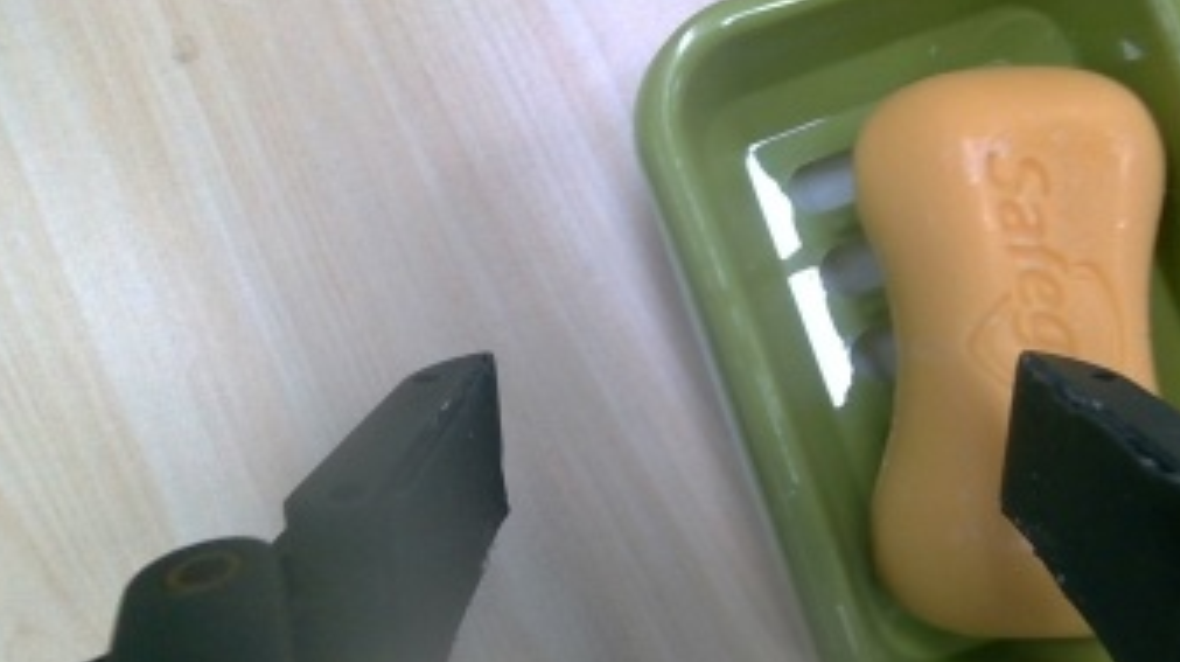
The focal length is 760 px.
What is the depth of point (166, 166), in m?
0.163
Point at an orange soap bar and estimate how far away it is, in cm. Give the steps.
Position in the image: (1006, 152)
Edge pixels: (1008, 68), (1008, 635)
Size in pixels = 635 - 68 = 567 px
Actual size ≈ 9.1 cm
Distance = focal length × actual size / size in pixels = 760 × 9.1 / 567 = 12.2 cm
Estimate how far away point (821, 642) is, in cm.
12.2
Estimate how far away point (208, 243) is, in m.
0.161
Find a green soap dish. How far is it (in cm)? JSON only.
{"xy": [775, 71], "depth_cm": 14.1}
